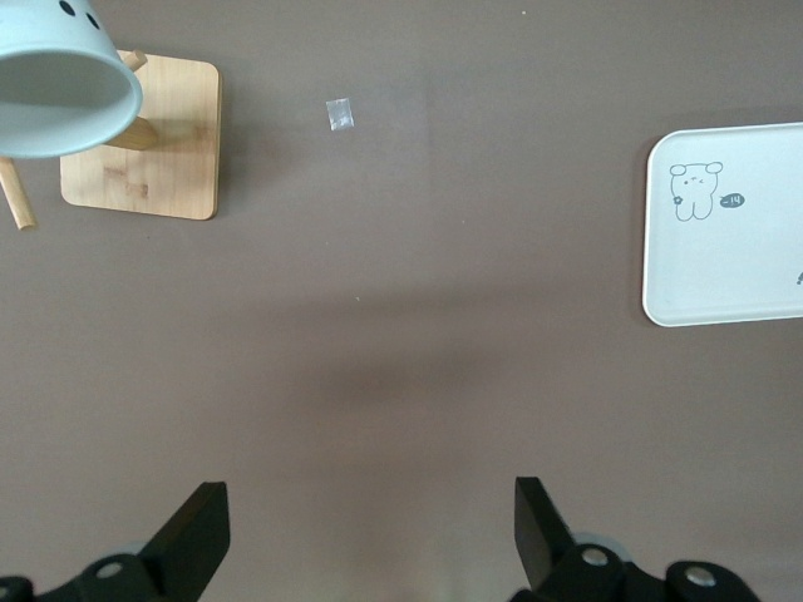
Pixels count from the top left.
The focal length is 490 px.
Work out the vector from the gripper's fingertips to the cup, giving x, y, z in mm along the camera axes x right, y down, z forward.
(-200, -195, 139)

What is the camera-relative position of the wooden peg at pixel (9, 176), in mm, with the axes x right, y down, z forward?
(-240, -79, 292)

